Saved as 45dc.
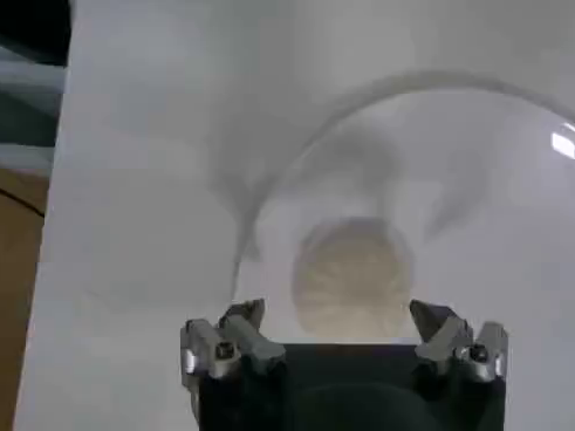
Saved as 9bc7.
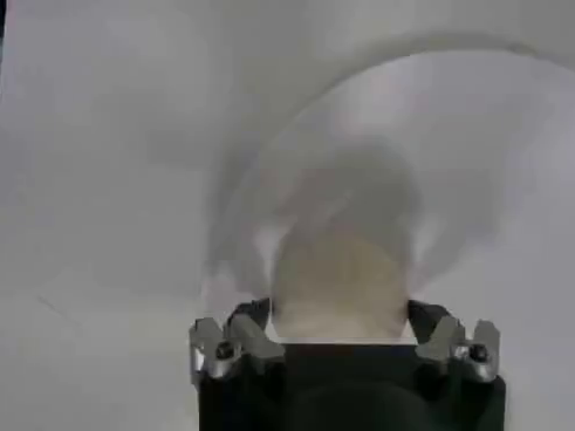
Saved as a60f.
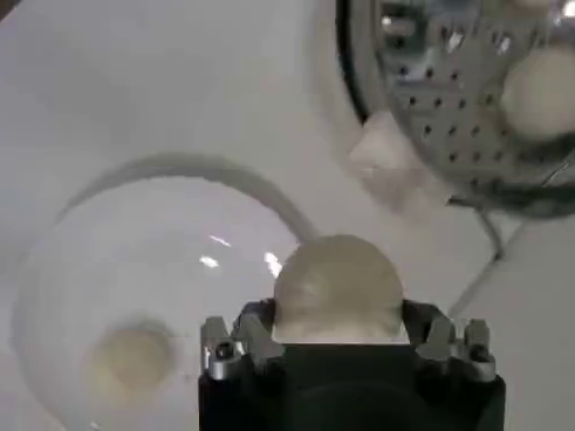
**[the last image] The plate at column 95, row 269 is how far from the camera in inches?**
16.5 inches

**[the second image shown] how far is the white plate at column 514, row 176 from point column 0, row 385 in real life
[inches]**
13.8 inches

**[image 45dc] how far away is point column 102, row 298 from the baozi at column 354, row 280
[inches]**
7.2 inches

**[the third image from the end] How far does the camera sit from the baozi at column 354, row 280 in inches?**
11.0 inches

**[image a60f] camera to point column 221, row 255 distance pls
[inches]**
17.6 inches

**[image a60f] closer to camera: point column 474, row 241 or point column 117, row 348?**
point column 117, row 348

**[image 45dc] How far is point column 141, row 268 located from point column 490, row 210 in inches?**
10.4 inches

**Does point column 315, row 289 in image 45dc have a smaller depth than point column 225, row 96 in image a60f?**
yep

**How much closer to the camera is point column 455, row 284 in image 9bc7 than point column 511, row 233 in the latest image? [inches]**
11.6 inches

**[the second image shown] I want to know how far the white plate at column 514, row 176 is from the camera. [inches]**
9.3 inches

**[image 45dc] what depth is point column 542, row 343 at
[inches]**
11.0 inches

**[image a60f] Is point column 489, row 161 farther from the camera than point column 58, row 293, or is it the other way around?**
point column 58, row 293

